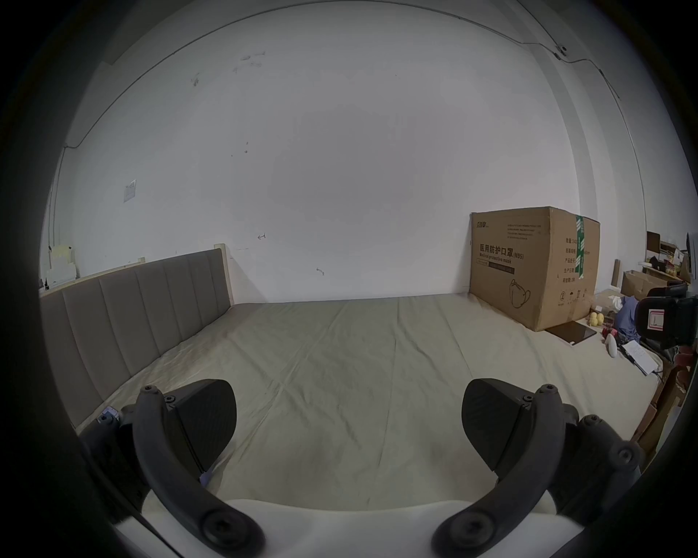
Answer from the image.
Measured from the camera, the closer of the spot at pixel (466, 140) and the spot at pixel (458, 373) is the spot at pixel (458, 373).
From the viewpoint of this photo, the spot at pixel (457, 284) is 46.8 inches away.
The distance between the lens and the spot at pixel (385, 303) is 42.3 inches.
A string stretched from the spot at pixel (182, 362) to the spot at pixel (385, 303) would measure 37.8 inches.
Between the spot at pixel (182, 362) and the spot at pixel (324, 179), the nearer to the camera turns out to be the spot at pixel (182, 362).
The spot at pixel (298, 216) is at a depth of 43.2 inches.
